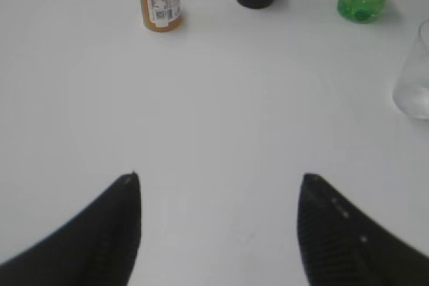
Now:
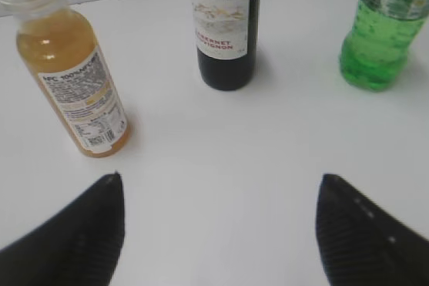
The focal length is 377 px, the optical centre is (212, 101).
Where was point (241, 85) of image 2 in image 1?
[263, 6]
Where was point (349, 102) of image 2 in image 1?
[339, 29]
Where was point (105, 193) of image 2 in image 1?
on the gripper
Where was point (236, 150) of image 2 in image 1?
[253, 43]
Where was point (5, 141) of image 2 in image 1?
[95, 13]
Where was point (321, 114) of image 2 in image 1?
[317, 32]
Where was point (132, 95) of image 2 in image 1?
[185, 2]
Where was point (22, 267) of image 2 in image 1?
on the gripper
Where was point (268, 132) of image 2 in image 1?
[277, 36]
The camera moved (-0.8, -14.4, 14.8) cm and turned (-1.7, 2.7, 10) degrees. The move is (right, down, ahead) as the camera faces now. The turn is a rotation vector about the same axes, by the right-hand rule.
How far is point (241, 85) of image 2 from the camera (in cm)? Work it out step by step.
Same point in image 1: (263, 6)
Lens distortion: small
Without the rotation = (263, 6) rotated by (1.7, -2.7, -10) degrees = (227, -11)
Parallax in y = -11 - 85 = -96 px
Pixels from centre = -11 - 101 = -112 px
Depth = (focal length * move down - pixels from centre * move ahead) / parallax = (377 * (-14.4) - (-112) * 14.8) / (-96) = (-5428.8 - (-1657.6)) / (-96) = -3771.2 / (-96) = 39.3 cm
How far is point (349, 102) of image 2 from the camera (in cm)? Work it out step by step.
Same point in image 1: (339, 29)
Lens distortion: small
Without the rotation = (339, 29) rotated by (1.7, -2.7, -10) degrees = (305, -1)
Parallax in y = -1 - 102 = -103 px
Pixels from centre = -1 - 101 = -102 px
Depth = (focal length * move down - pixels from centre * move ahead) / parallax = (377 * (-14.4) - (-102) * 14.8) / (-103) = (-5428.8 - (-1509.6)) / (-103) = -3919.2 / (-103) = 38.1 cm
